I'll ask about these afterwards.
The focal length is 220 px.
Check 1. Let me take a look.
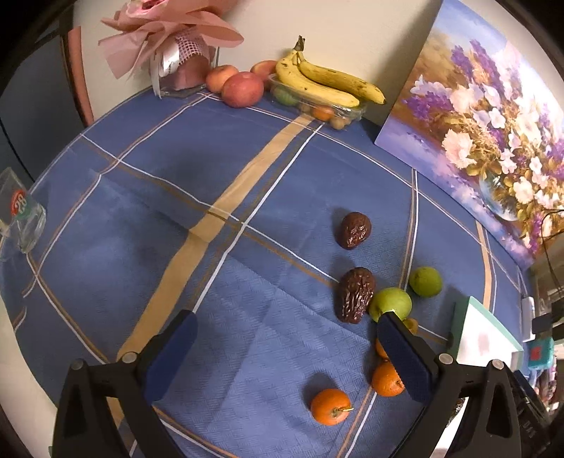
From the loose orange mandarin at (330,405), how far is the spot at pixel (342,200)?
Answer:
231 millimetres
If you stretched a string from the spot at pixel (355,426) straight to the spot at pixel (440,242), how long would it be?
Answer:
284 millimetres
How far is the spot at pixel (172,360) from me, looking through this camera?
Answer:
71 millimetres
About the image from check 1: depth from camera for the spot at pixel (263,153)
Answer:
279 millimetres
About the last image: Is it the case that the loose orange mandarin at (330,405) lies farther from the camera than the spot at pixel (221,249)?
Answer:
No
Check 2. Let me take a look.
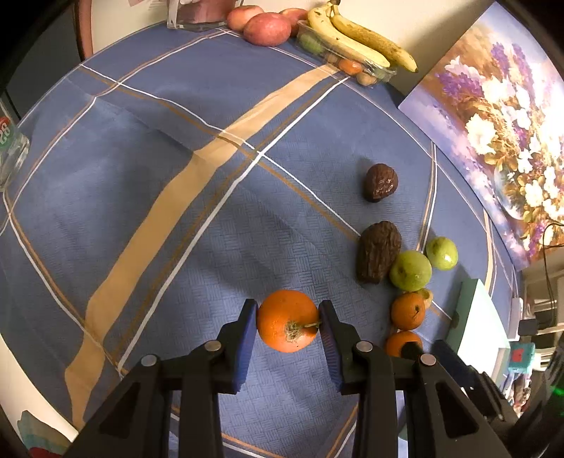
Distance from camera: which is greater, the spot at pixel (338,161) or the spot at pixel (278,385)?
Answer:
The spot at pixel (338,161)
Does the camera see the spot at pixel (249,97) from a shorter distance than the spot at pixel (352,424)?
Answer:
No
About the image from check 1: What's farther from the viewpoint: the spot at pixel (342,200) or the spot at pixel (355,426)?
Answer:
The spot at pixel (342,200)
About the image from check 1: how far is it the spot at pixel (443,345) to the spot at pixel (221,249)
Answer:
301 millimetres
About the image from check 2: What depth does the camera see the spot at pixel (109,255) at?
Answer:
123 millimetres
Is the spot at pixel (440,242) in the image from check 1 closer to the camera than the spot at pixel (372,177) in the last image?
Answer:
No
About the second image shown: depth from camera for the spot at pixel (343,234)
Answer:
185 millimetres
